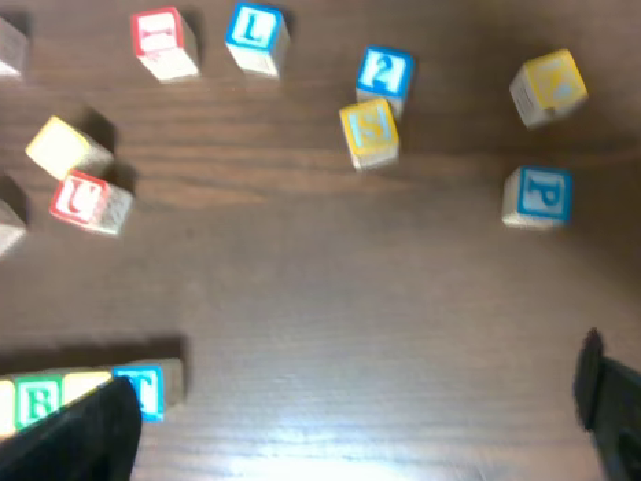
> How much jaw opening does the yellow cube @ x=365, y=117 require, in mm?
31 mm
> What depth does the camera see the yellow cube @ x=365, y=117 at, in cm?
27.0 cm
